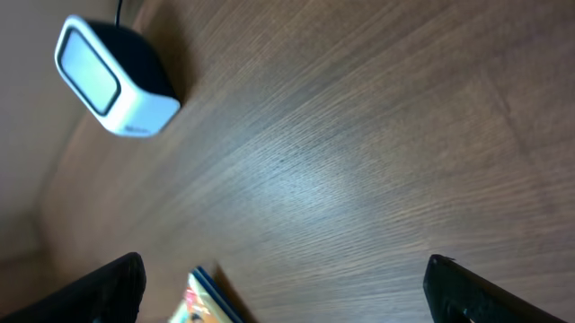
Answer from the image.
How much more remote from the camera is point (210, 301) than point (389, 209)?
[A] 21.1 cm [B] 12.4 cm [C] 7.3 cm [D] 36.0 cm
[B] 12.4 cm
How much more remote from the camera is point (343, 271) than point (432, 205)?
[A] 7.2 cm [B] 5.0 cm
[B] 5.0 cm
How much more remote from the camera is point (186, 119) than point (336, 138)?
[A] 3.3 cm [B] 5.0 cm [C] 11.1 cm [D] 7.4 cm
[C] 11.1 cm
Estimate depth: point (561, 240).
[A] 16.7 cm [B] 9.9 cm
[A] 16.7 cm
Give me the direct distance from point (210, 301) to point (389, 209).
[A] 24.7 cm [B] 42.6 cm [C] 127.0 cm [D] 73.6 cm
[A] 24.7 cm
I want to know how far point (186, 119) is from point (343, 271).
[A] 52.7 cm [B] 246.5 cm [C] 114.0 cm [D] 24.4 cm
[D] 24.4 cm
